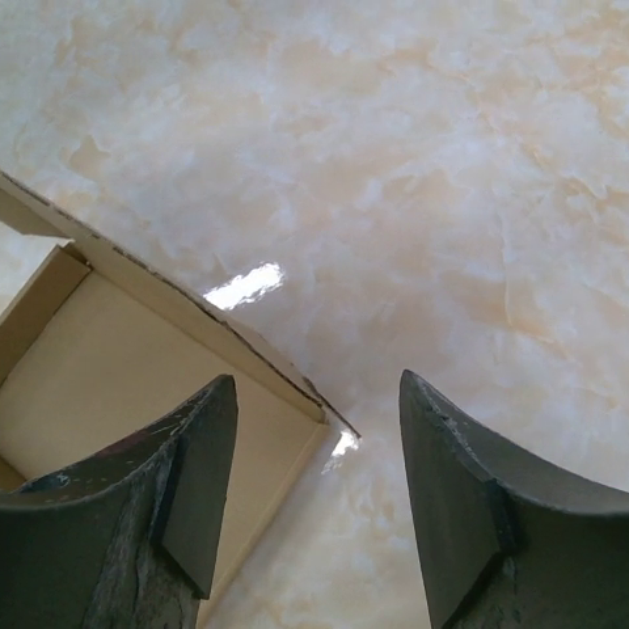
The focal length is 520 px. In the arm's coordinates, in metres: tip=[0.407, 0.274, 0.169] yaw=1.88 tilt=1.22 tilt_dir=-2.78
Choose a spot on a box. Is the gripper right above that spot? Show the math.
Box: pixel (102, 343)
Spot straight below the gripper: (352, 444)
Error right in the picture ≈ -0.160 m
Error up in the picture ≈ 0.064 m
Picture right, in the arm's axes = (cos(yaw), sin(yaw)) = (cos(1.88), sin(1.88)) = (-0.304, 0.953)
Picture up, in the arm's axes = (-sin(yaw), cos(yaw)) = (-0.953, -0.304)
Move = error right × picture right + error up × picture up = -0.160 × (-0.304, 0.953) + 0.064 × (-0.953, -0.304) = (-0.012, -0.172) m
Goal = tip + move = (0.407, 0.274) + (-0.012, -0.172) = (0.395, 0.102) m
Distance to move = √((-0.012)² + (-0.172)²) = 0.172 m
Lined up (within 0.02 m)? 0.172 ≥ 0.02, so no
